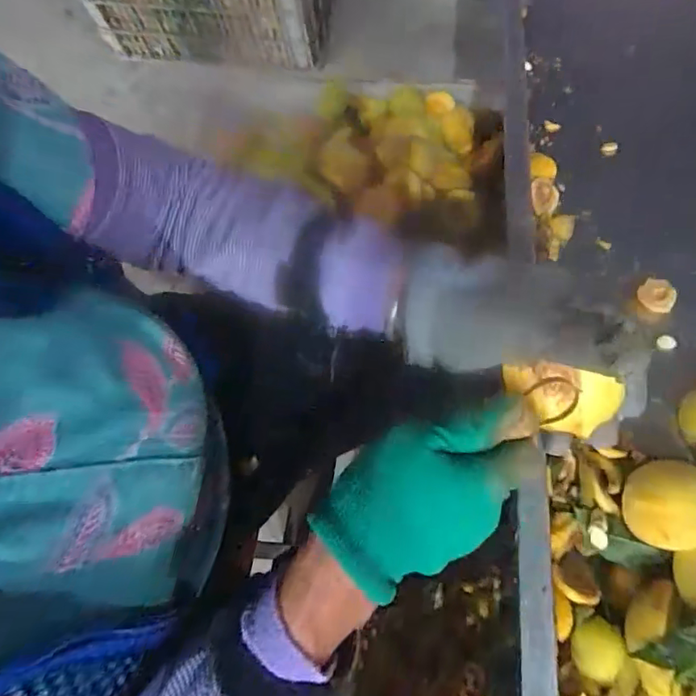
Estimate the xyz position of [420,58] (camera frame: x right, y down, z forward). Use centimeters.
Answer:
(22.6, -89.1, 140.5)

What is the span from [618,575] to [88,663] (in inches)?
11.97

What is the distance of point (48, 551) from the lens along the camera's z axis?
24.9 cm

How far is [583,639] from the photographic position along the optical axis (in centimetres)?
33.3

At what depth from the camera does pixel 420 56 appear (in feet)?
4.601

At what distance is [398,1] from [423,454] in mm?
1495

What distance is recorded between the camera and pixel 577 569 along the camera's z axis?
355 mm

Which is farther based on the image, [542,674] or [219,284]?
[219,284]

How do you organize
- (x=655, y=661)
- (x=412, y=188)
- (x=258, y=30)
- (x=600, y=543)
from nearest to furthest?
(x=655, y=661), (x=600, y=543), (x=412, y=188), (x=258, y=30)

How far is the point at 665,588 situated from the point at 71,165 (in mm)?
421

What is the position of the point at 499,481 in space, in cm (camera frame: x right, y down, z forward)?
(8.3, 6.7, 27.5)

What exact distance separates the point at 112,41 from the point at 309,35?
0.442 meters

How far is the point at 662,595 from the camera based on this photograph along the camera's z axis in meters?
0.321

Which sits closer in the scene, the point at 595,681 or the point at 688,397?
the point at 595,681

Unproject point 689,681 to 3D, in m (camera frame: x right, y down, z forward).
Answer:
(0.198, 0.186, 0.304)

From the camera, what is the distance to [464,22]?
1280 mm

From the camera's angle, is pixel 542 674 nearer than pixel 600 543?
Yes

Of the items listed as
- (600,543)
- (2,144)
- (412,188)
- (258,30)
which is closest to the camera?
(2,144)

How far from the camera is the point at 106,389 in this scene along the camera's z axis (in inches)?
10.74

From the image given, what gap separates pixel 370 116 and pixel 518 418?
0.597 meters

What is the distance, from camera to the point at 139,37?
1075 millimetres

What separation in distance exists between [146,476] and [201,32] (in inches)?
42.49

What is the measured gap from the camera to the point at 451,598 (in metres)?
0.645
